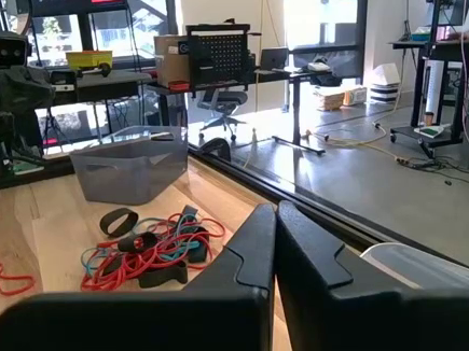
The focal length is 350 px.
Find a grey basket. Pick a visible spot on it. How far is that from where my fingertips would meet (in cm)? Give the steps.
Where the fingertips would meet: pixel (278, 218), depth ≈ 10.9 cm
Grey basket: pixel (127, 168), depth ≈ 52.7 cm
Forward = object depth - fingertip depth = 52.7 - 10.9 = 41.8 cm
Right of the fingertips ≈ -18.6 cm
Down from the fingertips ≈ -0.4 cm
Total distance = sqrt(forward^2 + right^2 + down^2) = sqrt(41.8^2 + (-18.6)^2 + (-0.4)^2) = 45.8 cm
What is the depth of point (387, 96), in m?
5.208
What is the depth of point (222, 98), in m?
3.473
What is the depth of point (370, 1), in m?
5.027
